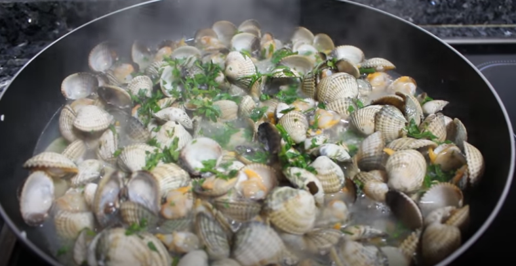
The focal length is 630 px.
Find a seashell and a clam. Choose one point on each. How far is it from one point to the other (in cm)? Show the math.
Seashell: pixel (36, 198), depth ≈ 37.3 cm
Clam: pixel (51, 164), depth ≈ 37.3 cm
Gap in the image plane ≈ 2.2 cm
Depth gap = 37.3 − 37.3 = 0.0 cm
Straight-line distance = √(gap in the image plane² + depth gap²) = √(2.2² + 0.0²) = 2.2 cm
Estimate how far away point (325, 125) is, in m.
0.421
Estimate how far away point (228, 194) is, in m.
0.370
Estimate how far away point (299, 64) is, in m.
0.480
